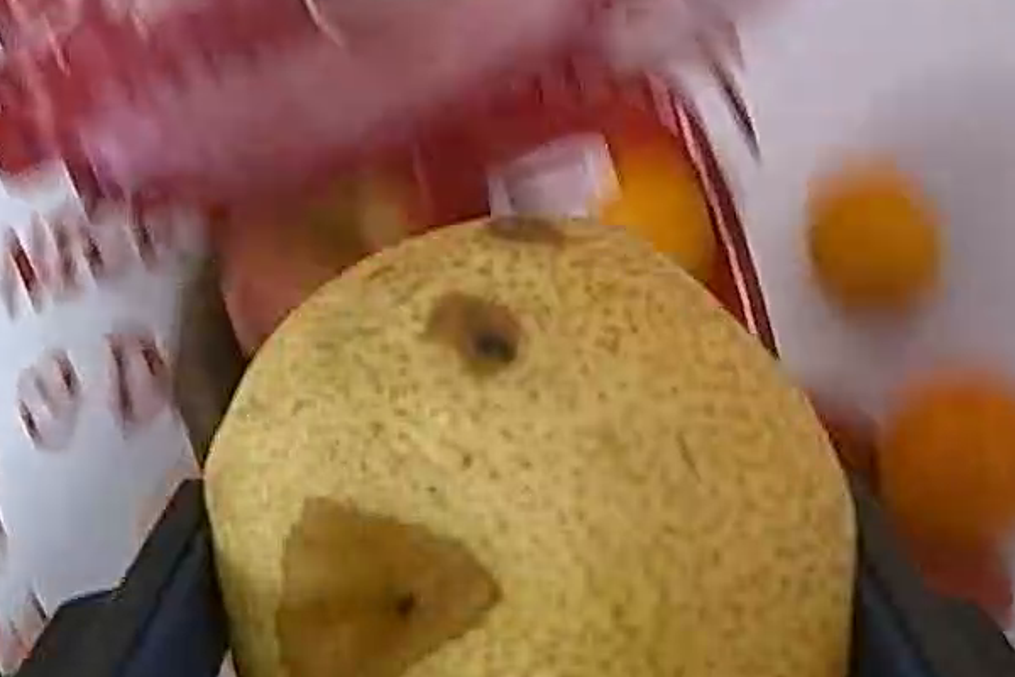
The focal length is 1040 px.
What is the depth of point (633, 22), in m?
0.305
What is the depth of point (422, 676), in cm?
7.9
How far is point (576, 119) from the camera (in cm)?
30.1
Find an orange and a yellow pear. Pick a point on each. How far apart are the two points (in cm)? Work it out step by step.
Orange: pixel (870, 217), depth ≈ 23.0 cm
Yellow pear: pixel (532, 523), depth ≈ 7.9 cm
Offset across the image ≈ 8.4 cm
Depth offset = 23.0 − 7.9 = 15.1 cm
Distance = √(offset across the image² + depth offset²) = √(8.4² + 15.1²) = 17.3 cm
